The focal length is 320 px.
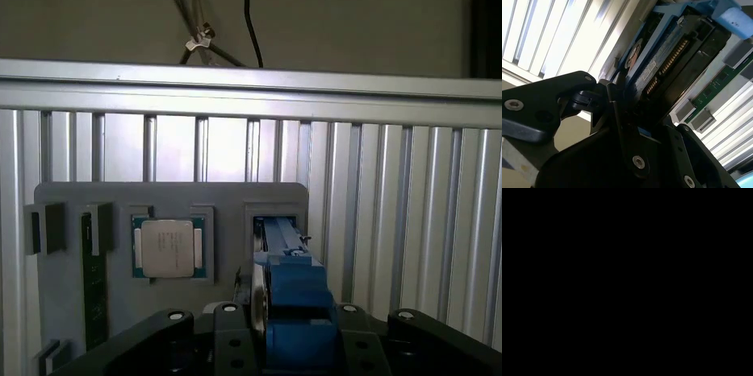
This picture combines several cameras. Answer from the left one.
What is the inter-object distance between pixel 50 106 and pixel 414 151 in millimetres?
287

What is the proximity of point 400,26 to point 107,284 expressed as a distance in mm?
1198

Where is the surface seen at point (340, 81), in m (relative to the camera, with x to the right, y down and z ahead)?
(0.070, -0.083, 0.246)

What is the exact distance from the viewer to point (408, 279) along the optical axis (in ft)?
0.84

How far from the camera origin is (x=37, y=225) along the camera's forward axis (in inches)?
8.85

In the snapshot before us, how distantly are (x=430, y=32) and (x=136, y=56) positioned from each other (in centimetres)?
98.3

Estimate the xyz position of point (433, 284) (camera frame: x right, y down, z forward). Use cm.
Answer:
(14.8, 7.9, 25.6)

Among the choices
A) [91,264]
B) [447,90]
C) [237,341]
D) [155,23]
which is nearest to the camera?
[237,341]

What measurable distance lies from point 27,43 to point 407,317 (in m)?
1.33

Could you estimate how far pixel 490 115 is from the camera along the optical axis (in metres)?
0.25

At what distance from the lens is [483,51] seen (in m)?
1.01

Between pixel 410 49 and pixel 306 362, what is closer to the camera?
pixel 306 362

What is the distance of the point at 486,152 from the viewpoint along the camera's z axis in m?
0.26

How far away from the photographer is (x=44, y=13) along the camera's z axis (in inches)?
41.13

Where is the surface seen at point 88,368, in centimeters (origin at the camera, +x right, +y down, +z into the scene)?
(-3.9, 4.4, 7.6)

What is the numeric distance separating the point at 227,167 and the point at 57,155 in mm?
133

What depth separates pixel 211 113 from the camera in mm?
247

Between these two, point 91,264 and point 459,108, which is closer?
point 91,264

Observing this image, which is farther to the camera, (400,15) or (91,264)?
(400,15)

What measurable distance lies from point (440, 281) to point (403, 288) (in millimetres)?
33

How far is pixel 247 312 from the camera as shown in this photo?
0.378 feet

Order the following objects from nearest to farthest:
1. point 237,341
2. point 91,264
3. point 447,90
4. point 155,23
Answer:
point 237,341 → point 91,264 → point 447,90 → point 155,23

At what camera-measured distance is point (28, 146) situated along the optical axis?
0.25 m
